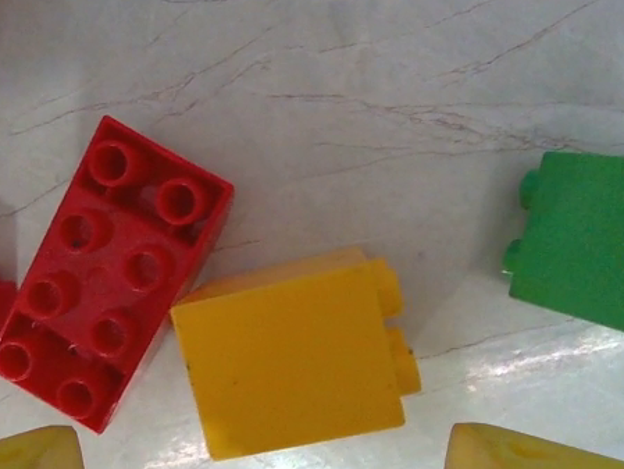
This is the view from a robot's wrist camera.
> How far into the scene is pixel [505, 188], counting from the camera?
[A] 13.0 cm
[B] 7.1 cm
A
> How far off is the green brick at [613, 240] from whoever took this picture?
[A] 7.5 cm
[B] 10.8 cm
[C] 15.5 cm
B
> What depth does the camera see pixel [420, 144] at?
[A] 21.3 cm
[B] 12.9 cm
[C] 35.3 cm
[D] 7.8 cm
B
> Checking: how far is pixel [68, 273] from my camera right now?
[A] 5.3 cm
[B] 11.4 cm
B
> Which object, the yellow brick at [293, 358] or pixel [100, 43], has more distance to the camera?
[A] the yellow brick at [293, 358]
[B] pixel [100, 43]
B
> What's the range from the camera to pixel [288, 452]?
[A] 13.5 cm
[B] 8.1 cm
A
